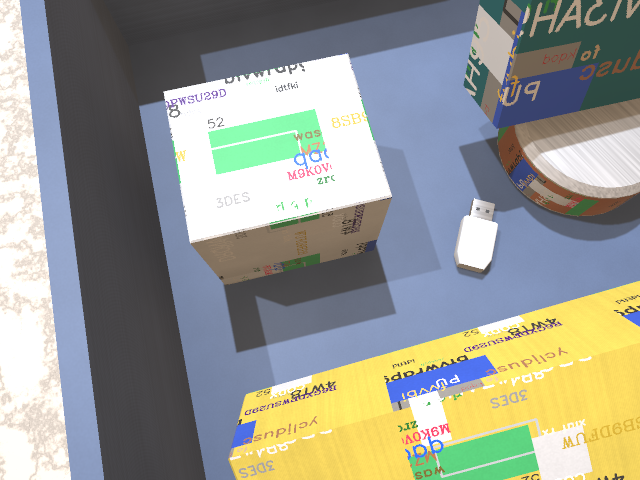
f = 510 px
**Work out how far the USB stick located at 476,237 is from the camera's viewpoint. Give it in cm. Roughly is fine.**
27 centimetres

**Please tell me the depth of the can located at 576,158 as seen from the camera. Give it in cm. Roughly is fine.**
26 centimetres

**depth of the box located at 278,168
Give it in cm. Roughly is fine.**
21 centimetres

**Estimate depth: the surface at 185,236. Give it in cm. Roughly is fine.**
29 centimetres

**Depth-wise, the surface at 194,164 or the surface at 121,69: which comes first?**
the surface at 194,164

